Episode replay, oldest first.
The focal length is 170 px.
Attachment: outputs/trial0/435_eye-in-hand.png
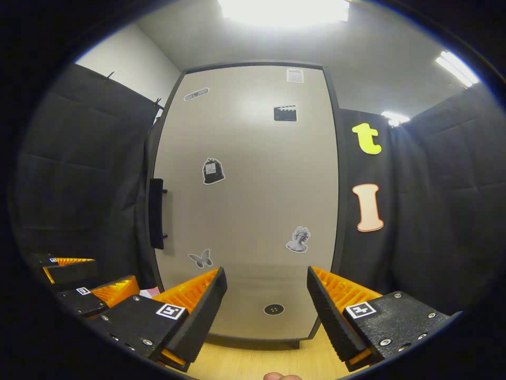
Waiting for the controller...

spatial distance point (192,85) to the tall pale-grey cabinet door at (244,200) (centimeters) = 32
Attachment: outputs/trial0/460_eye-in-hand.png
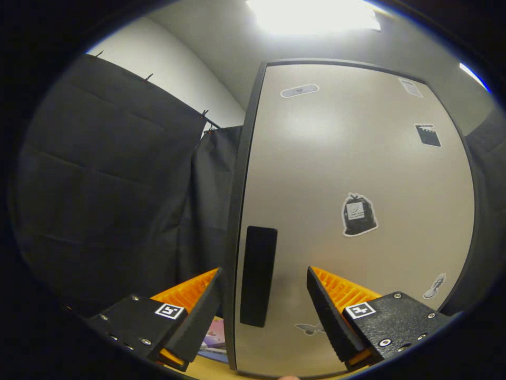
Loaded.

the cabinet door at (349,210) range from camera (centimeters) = 15
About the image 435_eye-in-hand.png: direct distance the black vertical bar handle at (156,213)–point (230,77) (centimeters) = 36
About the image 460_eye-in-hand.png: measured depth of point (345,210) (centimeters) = 15
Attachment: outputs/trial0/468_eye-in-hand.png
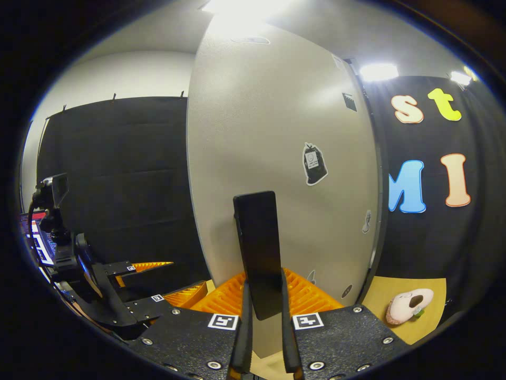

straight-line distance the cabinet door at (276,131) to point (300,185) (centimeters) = 6
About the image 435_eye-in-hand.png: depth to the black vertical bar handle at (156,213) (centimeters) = 27
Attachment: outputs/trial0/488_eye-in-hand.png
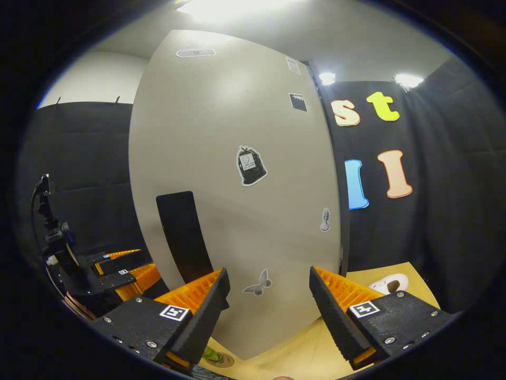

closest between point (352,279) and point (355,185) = point (352,279)
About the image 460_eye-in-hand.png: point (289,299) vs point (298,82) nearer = point (289,299)
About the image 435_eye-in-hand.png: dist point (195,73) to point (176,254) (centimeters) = 47
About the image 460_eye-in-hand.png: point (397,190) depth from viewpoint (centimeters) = 13
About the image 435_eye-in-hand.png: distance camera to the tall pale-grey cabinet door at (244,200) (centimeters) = 28
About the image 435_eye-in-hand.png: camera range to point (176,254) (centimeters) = 29
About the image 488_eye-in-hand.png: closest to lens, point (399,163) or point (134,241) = point (134,241)
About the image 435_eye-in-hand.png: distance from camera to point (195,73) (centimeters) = 31
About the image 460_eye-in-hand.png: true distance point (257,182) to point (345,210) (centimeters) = 11
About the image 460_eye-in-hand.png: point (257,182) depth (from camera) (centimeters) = 20
